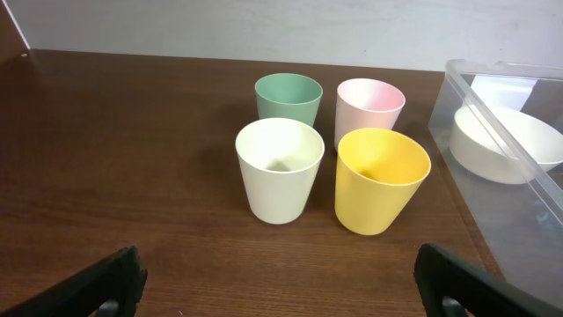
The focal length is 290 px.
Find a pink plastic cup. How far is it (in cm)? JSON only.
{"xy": [370, 100], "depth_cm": 36.0}
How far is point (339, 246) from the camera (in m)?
0.273
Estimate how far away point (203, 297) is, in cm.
23.2
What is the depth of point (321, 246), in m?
0.272
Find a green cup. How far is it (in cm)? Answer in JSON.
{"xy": [288, 92], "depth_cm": 36.6}
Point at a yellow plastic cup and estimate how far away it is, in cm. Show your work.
Position in the image: (383, 161)
Edges: (338, 219), (401, 134)
Size in pixels = sqrt((401 - 338)**2 + (219 - 134)**2) = 106 px
Actual size ~ 10.2 cm
Distance = focal length * actual size / size in pixels = 290 * 10.2 / 106 = 27.9 cm
